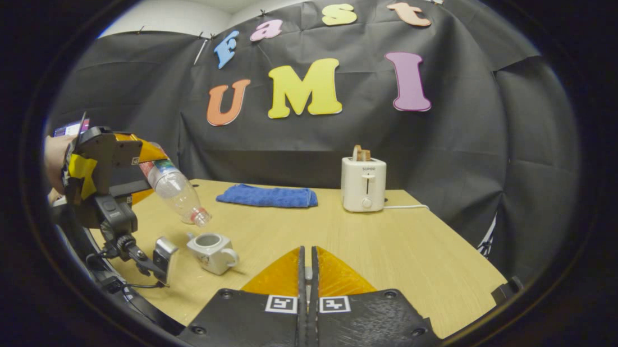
Prompt: From the camera's viewpoint, is the point at <282, 116> closer in than the point at <361, 239>?
Response: No.

Prompt: Is the point at <266, 261> or the point at <230, 177> the nearer one?
Response: The point at <266, 261>.

Prompt: What distance separates the point at <458, 180> from the camera, in centimetres?
Response: 52 cm.

Prompt: Depth reading at the point at <232, 73>, in centimetres?
Response: 86 cm.

Prompt: What's the spatial distance between the point at <230, 177> and the point at <232, 73>, in centimetres?
Response: 72 cm.

Prompt: Please verify whether the lens is less than 30 cm from the point at <331, 105>.
Response: No.

